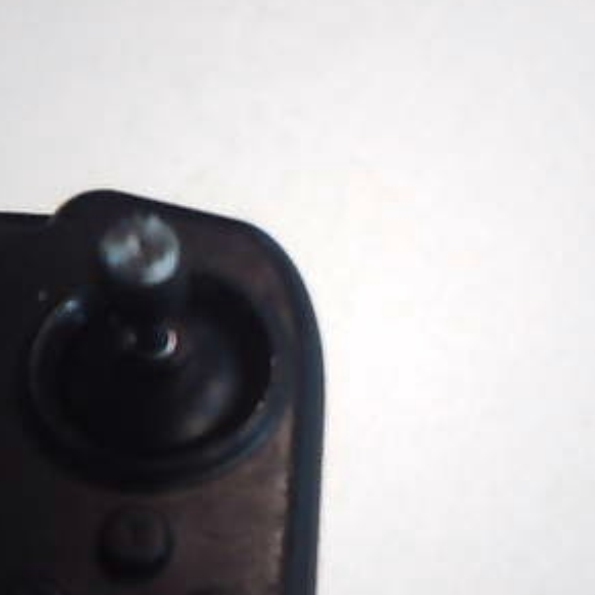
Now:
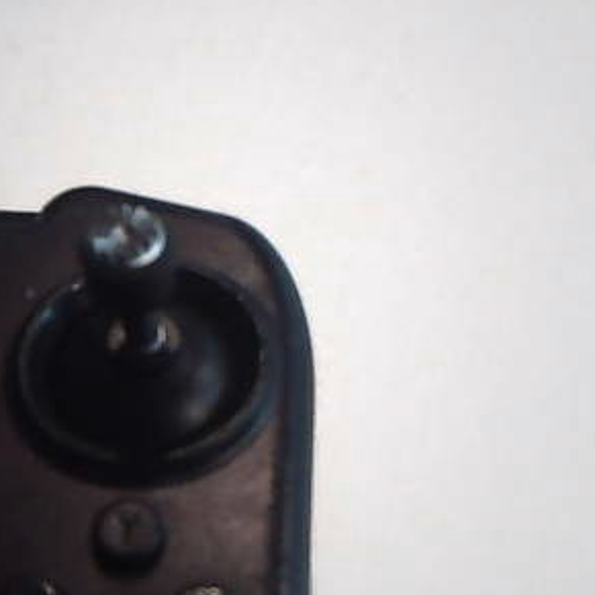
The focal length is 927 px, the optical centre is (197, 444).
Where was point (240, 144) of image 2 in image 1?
[485, 216]
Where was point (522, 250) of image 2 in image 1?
out of view
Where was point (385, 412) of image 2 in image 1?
[588, 583]
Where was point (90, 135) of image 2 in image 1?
[318, 171]
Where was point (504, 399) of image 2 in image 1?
out of view
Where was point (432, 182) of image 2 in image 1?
out of view
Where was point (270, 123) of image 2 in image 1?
[526, 199]
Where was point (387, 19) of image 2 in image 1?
out of view
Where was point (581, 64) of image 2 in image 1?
out of view
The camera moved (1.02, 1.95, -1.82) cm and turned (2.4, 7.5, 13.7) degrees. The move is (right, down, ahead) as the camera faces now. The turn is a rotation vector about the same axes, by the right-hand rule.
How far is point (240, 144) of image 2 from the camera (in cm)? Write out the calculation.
Match in image 1: (485, 216)
Lens distortion: small
Without the rotation = (485, 216) rotated by (-2.4, -7.5, -13.7) degrees = (301, 217)
Parallax in y = 217 - 144 = 73 px
Pixels from centre = 217 - 444 = -227 px
Depth = (focal length · move down - pixels from centre · move ahead) / parallax = (927 · 1.95 - (-227) · (-1.82)) / 73 = (1807.65 - 413.14) / 73 = 1394.51 / 73 = 19.1 cm
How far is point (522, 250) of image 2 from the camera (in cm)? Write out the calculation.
Match in image 1: out of view, so can't triangulate
Depth ≈ 17.1 cm
